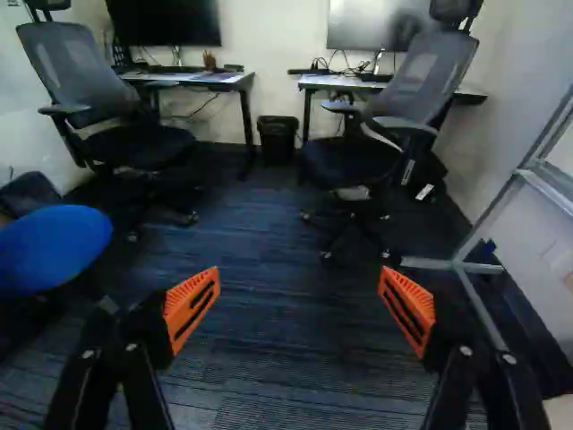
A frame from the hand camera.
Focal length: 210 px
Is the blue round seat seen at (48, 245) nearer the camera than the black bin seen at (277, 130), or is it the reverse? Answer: blue round seat
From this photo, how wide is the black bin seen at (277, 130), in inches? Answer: 12.6
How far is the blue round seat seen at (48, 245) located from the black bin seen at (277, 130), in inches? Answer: 67.3
